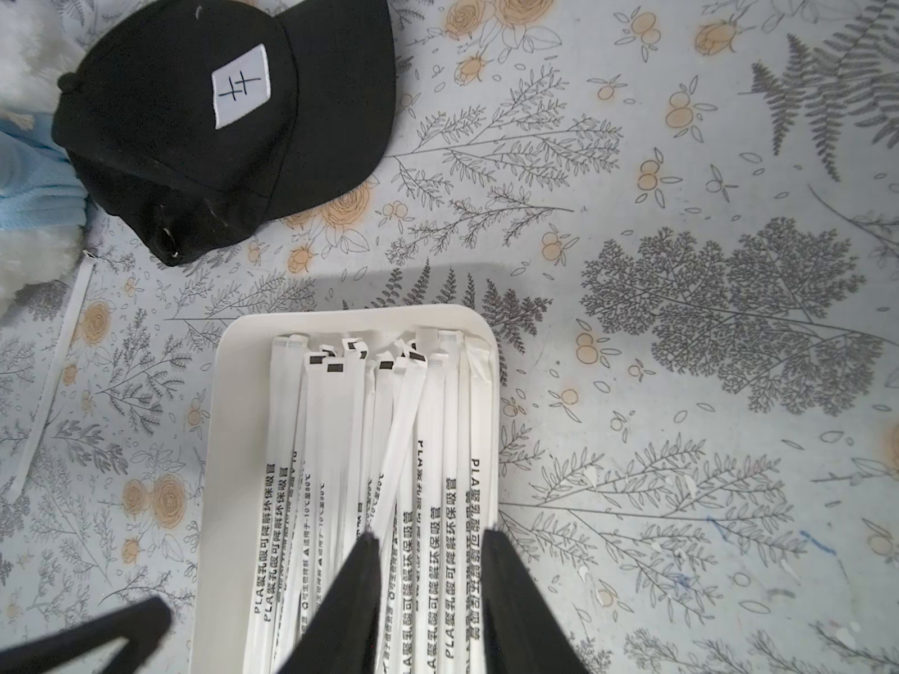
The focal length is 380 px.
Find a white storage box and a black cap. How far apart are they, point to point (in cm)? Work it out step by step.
White storage box: at (231, 476), depth ≈ 25.5 cm
Black cap: at (224, 115), depth ≈ 27.6 cm
Difference in the image plane ≈ 23.8 cm
Depth difference = 27.6 - 25.5 = 2.1 cm
Total distance = sqrt(difference in the image plane^2 + depth difference^2) = sqrt(23.8^2 + 2.1^2) = 23.9 cm
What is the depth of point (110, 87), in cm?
25.7
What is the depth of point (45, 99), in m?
0.324
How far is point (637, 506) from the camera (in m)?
0.195
